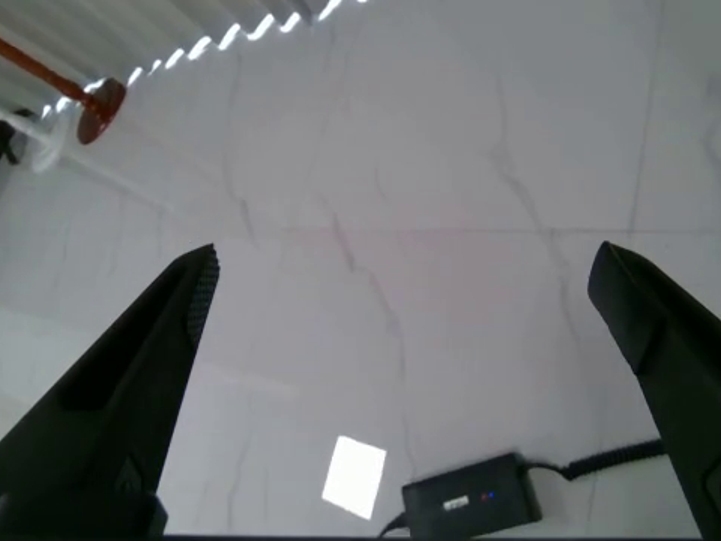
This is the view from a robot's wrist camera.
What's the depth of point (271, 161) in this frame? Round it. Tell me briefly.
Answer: Close to 1.5 m.
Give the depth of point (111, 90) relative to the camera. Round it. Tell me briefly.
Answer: 2.3 m, roughly.
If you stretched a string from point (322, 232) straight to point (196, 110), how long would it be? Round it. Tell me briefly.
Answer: Straight line: 0.9 m.
